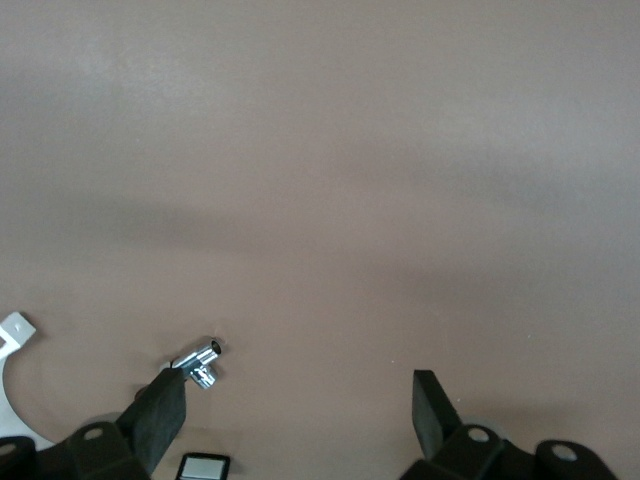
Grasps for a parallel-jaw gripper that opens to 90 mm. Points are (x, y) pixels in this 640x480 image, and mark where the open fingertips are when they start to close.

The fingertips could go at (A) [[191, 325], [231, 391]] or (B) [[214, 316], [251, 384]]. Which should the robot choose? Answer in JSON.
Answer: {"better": "A", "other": "slips"}

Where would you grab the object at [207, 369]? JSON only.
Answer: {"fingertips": [[185, 340], [223, 383]]}

